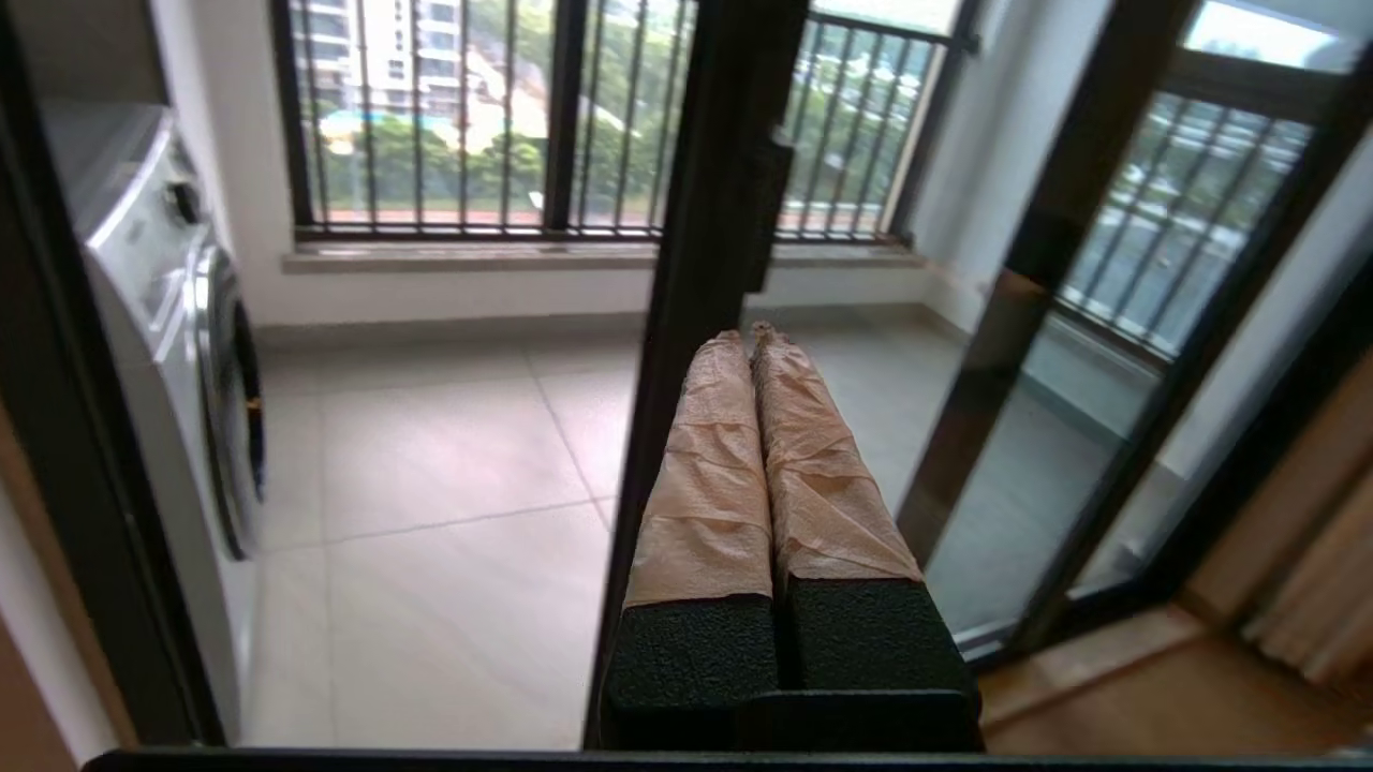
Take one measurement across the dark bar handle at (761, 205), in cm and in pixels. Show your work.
Physical span ≈ 12.8 cm
Edges: (744, 287), (778, 130)
Apparent span = √((778 − 744)² + (287 − 130)²) = 161 px
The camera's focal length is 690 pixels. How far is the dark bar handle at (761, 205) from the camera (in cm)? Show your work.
Depth = focal length × physical span ÷ apparent span = 690 × 12.8 ÷ 161 = 54.9 cm
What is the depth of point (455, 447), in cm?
182.1
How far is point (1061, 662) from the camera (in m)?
1.368
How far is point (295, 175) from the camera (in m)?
1.910
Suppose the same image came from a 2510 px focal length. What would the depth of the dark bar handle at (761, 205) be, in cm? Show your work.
Depth = focal length × physical span ÷ apparent span = 2510 × 12.8 ÷ 161 = 199.6 cm
